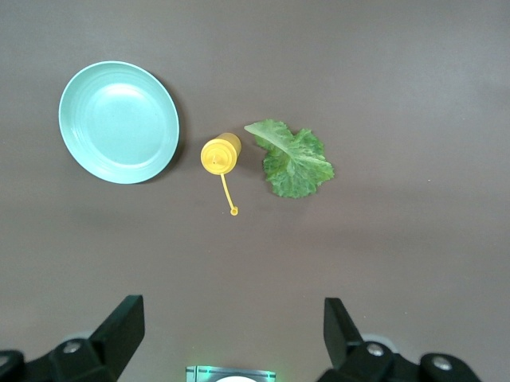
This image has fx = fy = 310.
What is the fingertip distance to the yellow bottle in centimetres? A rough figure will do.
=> Roughly 26 centimeters
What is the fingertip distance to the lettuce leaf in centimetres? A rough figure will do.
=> Roughly 39 centimeters
